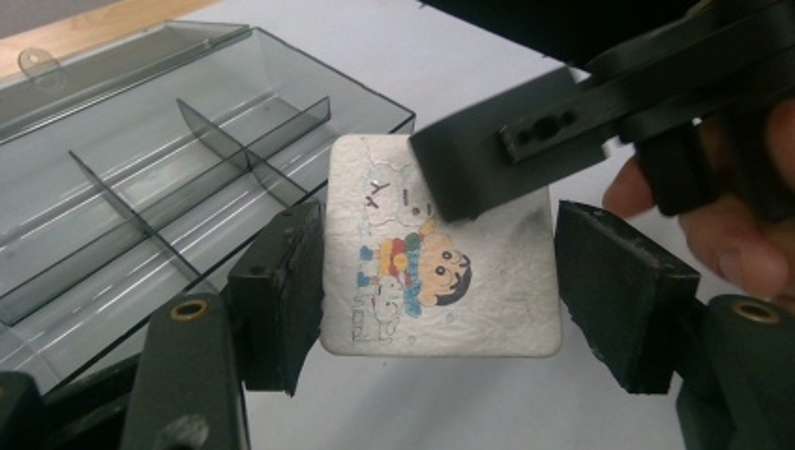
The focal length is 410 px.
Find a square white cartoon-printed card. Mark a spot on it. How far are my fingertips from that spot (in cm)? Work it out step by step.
Where the fingertips would meet: at (432, 252), depth ≈ 11.4 cm
Square white cartoon-printed card: at (439, 287), depth ≈ 8.7 cm
Ahead = object depth − fingertip depth = 8.7 − 11.4 = -2.7 cm
Right of the fingertips ≈ -0.1 cm
Down from the fingertips ≈ 0.6 cm
Total distance = √(ahead² + right² + down²) = √((-2.7)² + (-0.1)² + 0.6²) = 2.8 cm
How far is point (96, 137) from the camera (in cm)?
20.9
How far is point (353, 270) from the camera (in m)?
0.089
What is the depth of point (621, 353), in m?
0.072
